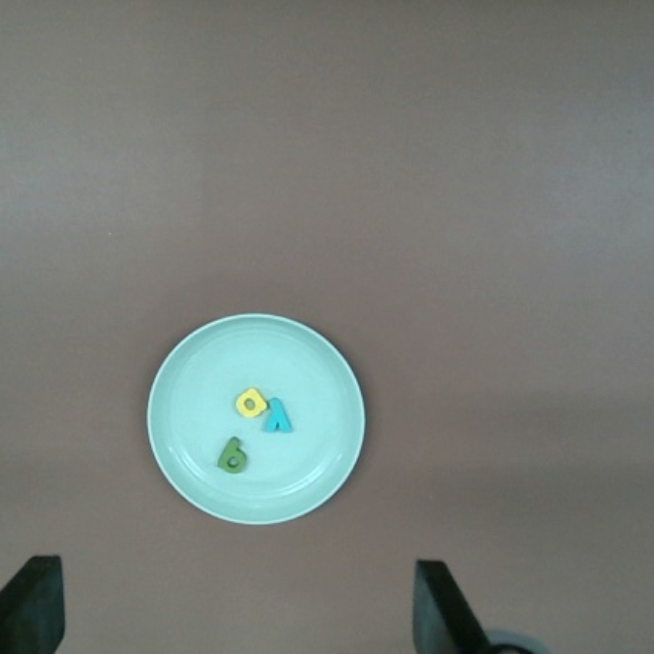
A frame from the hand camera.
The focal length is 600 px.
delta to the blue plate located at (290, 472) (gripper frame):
right by 0.9 inches; down by 3.9 inches; forward by 15.7 inches
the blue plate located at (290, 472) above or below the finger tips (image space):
above
